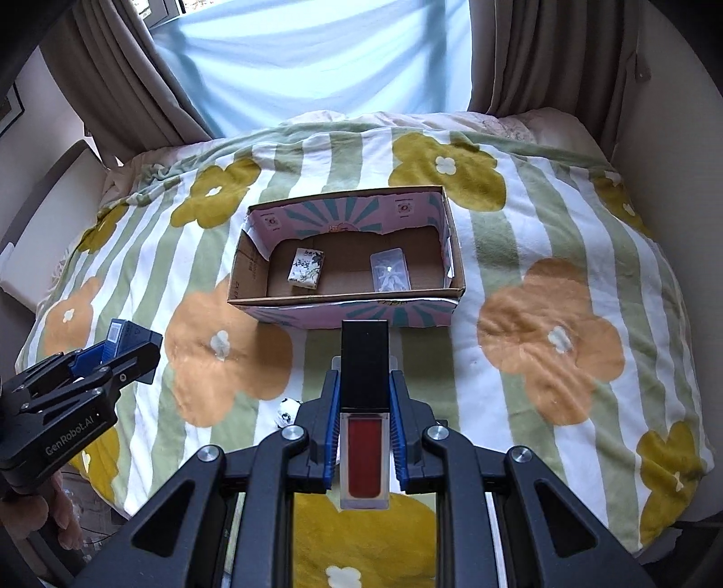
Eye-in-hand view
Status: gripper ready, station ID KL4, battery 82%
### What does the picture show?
A gripper holds a lip-gloss tube above a bed with a flowery striped cover, where an open cardboard box holds a couple of small items, while another gripper at the left holds a dark blue object.

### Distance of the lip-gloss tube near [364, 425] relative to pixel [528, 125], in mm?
Around 902 millimetres

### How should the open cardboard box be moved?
Keep it level and grip it by its sides so the items inside don't spill out.

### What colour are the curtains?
Greyish brown

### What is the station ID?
KL4

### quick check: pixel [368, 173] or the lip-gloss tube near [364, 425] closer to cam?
The lip-gloss tube near [364, 425]

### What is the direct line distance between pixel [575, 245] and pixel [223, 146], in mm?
Around 945 millimetres

